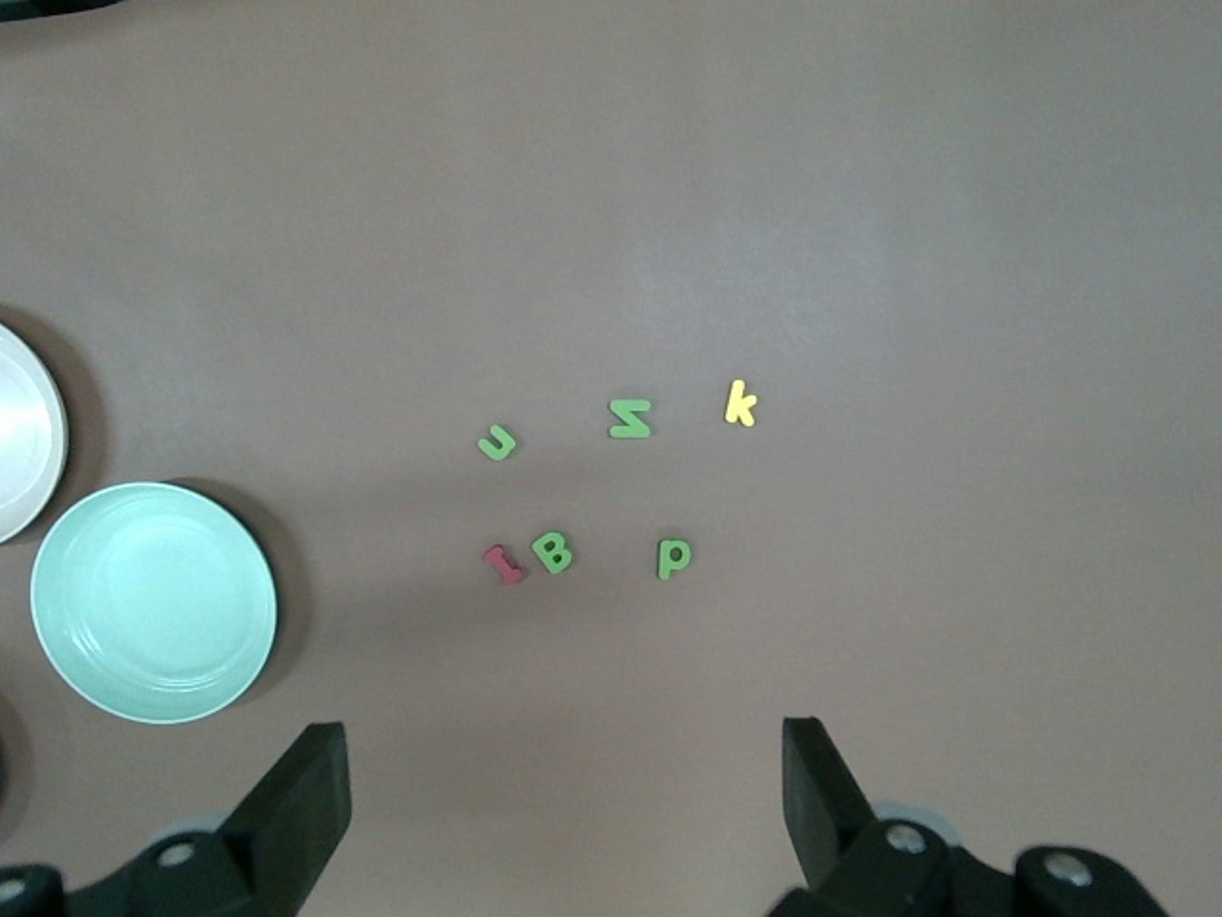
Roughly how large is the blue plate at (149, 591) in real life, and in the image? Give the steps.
Real span ~ 19.6 cm
Edge pixels: (65, 514), (241, 690)
Span in pixels = sqrt((241 - 65)**2 + (690 - 514)**2) = 249 px
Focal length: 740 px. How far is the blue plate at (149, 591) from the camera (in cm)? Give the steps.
Depth = focal length * real span / span in pixels = 740 * 19.6 / 249 = 58.2 cm
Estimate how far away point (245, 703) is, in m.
0.619
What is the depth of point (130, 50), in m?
0.562
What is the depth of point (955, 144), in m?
0.552
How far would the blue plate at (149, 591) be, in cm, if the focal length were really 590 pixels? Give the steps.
Depth = focal length * real span / span in pixels = 590 * 19.6 / 249 = 46.4 cm
